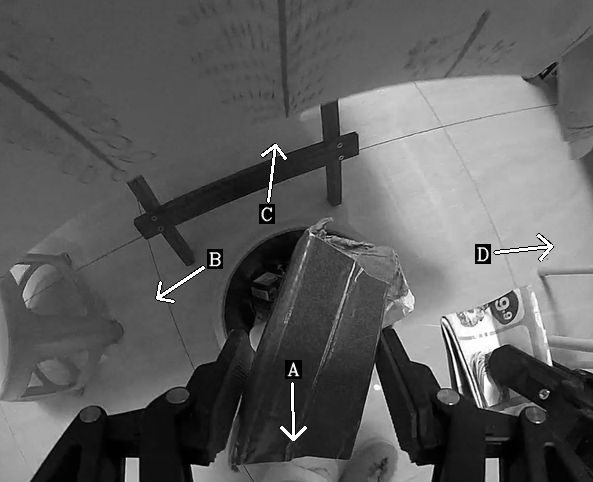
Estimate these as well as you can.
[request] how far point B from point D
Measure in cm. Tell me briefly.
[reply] ~104.8 cm
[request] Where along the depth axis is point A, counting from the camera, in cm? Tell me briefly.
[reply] Looks like 8.3 cm.
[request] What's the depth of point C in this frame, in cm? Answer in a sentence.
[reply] The depth is 68.5 cm.
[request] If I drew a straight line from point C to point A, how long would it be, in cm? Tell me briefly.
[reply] roughly 66.7 cm
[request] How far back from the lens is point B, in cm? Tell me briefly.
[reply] Estimated at 61.0 cm.
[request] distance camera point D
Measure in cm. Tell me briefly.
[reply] Somewhere near 66.6 cm.
